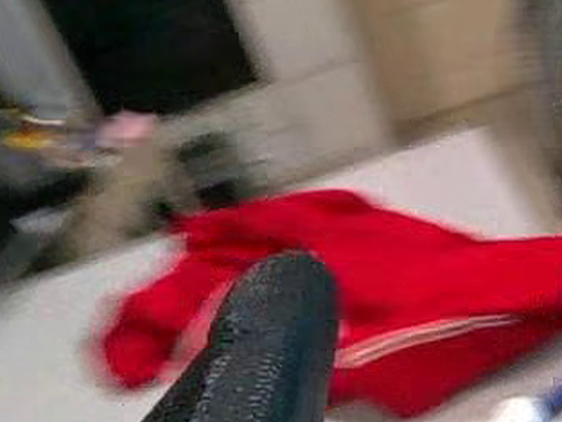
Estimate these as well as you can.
real distance the spot at (221, 252) to the spot at (288, 363)	662 mm.
measured distance the spot at (482, 363) to the spot at (489, 307)	36 mm.
distance from the spot at (401, 358) to the spot at (212, 245)	344 mm.
the spot at (288, 363)/the spot at (212, 245) farther from lens	The spot at (212, 245).
larger camera distance the spot at (401, 358) or the spot at (237, 401)	The spot at (401, 358).
the spot at (221, 252) depth value	730 mm.
the spot at (489, 307) camera range	452 mm.
